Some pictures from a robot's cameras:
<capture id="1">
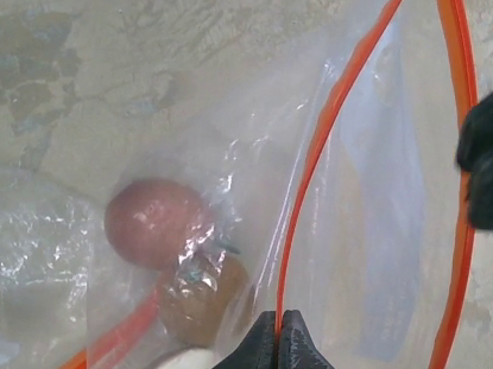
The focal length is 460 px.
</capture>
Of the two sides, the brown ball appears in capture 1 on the left.
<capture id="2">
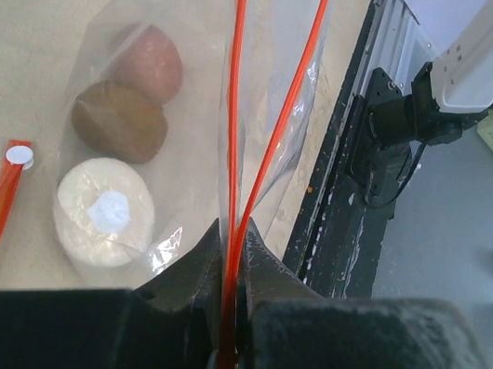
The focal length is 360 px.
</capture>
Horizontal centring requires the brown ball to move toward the right.
